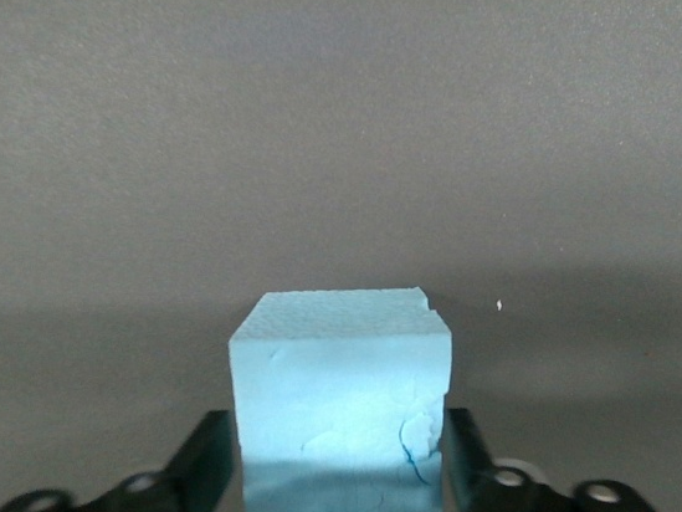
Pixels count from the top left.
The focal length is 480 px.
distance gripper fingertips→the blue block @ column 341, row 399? 0.041 meters
